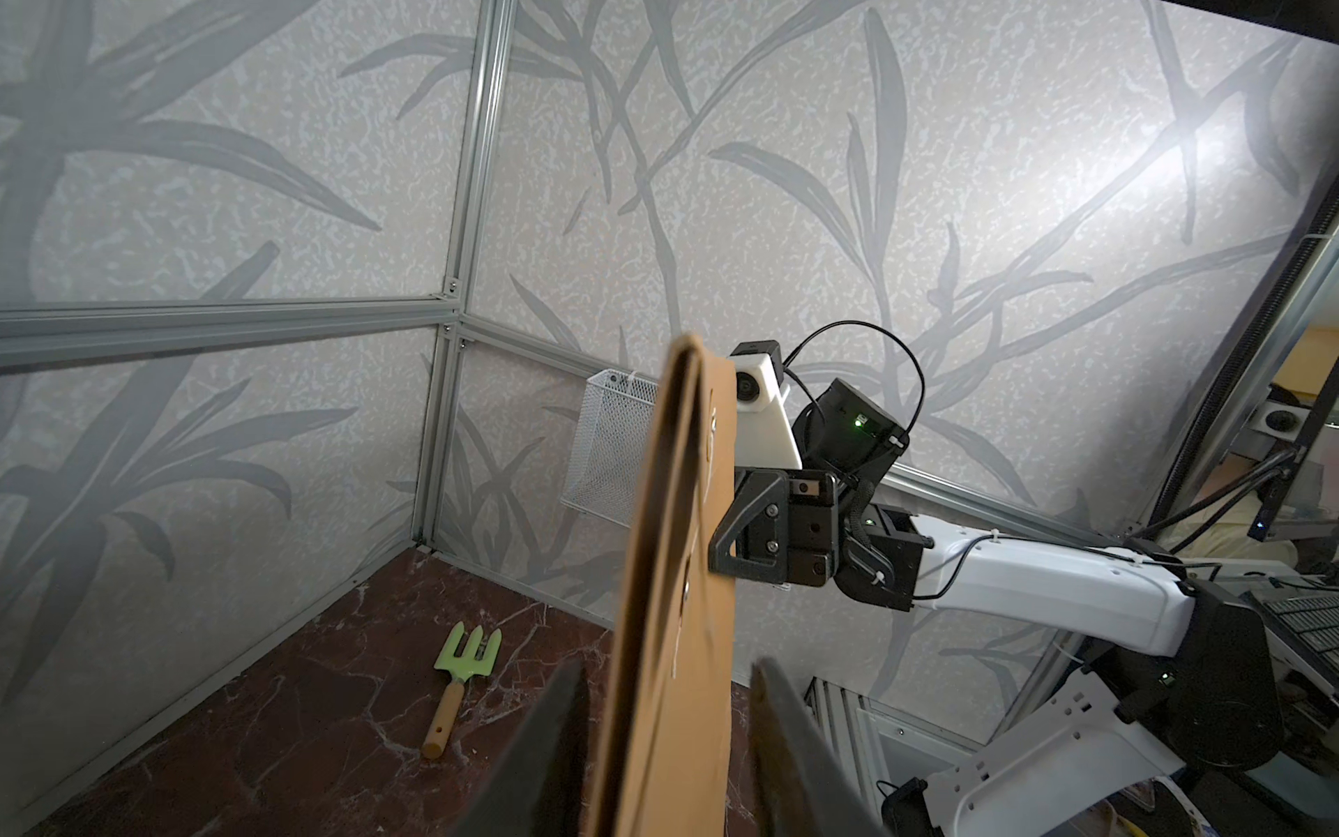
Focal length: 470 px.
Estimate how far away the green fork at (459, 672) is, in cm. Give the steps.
Real span: about 17.1 cm
Endpoints: (420, 750), (482, 629)
Span in pixels = sqrt((482 - 420)^2 + (750 - 629)^2) = 136 px
Depth = focal length * real span / span in pixels = 470 * 17.1 / 136 = 59.1 cm
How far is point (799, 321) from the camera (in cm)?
67.3
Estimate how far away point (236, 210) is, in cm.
42.9
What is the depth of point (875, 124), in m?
0.602
